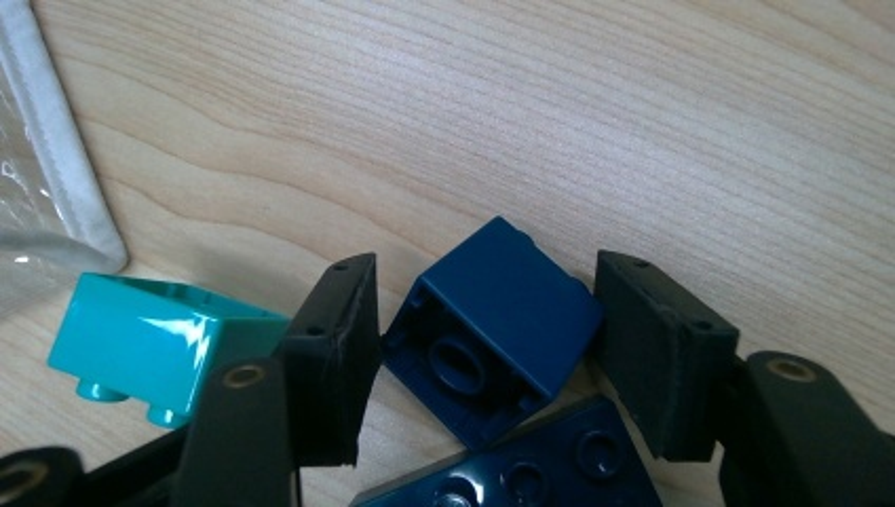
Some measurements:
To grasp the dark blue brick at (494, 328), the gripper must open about 0.036 m.
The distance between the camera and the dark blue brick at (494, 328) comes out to 0.077 m.
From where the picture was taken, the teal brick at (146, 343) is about 0.084 m away.
